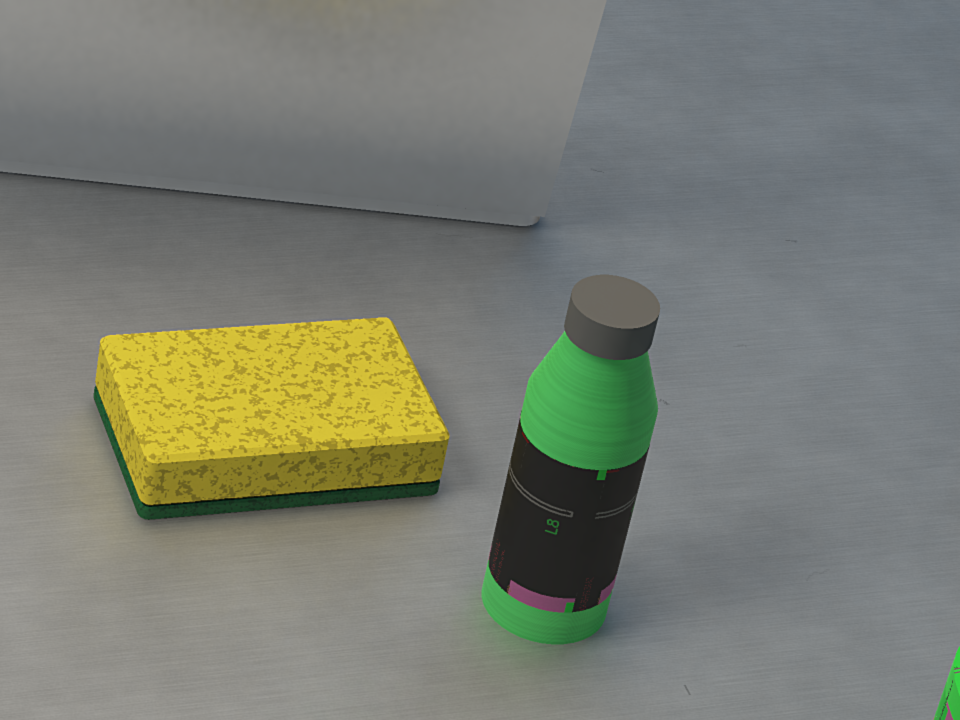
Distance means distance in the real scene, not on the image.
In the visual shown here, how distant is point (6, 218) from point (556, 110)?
8.73 inches

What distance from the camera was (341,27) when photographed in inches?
49.05

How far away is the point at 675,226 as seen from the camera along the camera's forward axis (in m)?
1.356

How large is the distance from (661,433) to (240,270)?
18.0cm

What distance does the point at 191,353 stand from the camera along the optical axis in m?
1.181

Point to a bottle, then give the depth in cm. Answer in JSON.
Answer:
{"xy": [576, 467], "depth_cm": 108.3}

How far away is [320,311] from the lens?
1.265 m

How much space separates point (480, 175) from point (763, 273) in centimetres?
12.7

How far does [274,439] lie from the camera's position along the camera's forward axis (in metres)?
1.149

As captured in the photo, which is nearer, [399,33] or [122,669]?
[122,669]

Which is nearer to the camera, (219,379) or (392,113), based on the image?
(219,379)

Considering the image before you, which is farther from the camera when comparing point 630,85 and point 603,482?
point 630,85

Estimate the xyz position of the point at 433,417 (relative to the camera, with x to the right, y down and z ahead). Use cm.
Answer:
(-1.7, 2.1, 117.5)

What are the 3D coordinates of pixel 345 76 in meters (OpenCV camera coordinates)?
(-0.053, -0.111, 1.266)

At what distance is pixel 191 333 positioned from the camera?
1.191 metres

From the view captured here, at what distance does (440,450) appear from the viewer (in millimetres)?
1171

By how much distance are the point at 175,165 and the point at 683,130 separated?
0.243 meters

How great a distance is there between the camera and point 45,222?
1282mm
